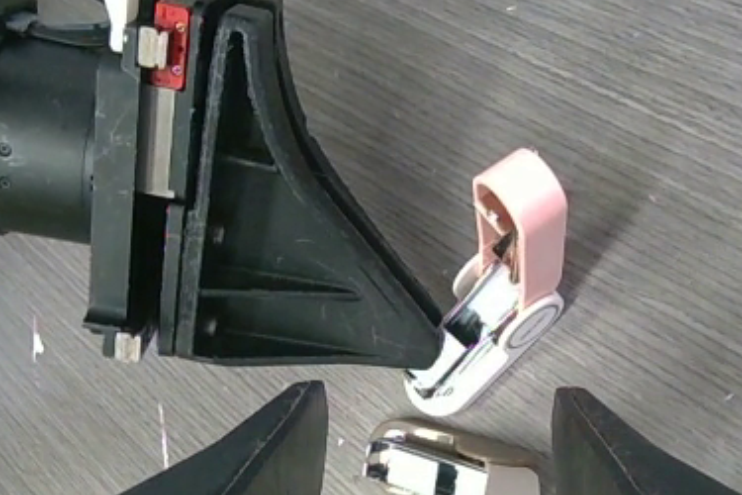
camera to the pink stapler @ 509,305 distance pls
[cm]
24.8 cm
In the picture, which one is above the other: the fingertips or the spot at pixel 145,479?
the fingertips
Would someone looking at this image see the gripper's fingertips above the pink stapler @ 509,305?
no
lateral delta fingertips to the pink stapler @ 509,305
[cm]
2.2 cm right
